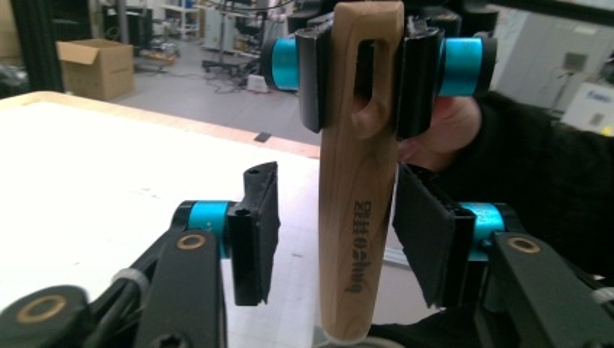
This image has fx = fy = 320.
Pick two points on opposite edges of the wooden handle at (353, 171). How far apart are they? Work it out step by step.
True size ≈ 2.2 cm
Edge pixels: (321, 170), (395, 174)
Apparent size = √((395 - 321)² + (174 - 170)²) = 74 px
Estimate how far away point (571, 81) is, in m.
3.258
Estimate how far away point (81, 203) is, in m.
0.321
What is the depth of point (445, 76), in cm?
10.3
